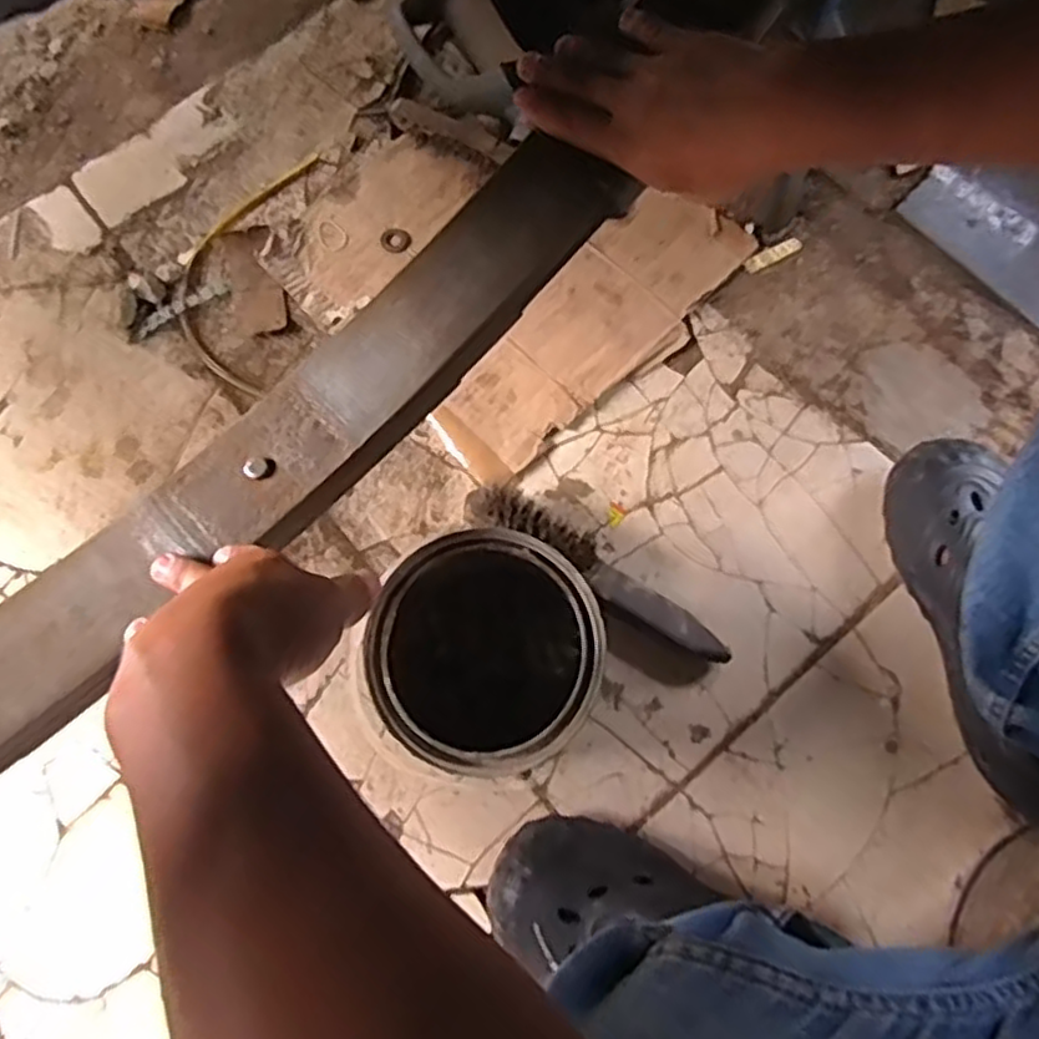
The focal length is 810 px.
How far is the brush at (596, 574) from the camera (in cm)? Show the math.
Edges: (467, 494), (731, 655)
Real span across the view ~ 25.0 cm
Apparent span = sqrt((731 - 467)**2 + (655 - 494)**2) = 309 px
Depth = focal length * real span / apparent span = 810 * 25.0 / 309 = 65.5 cm
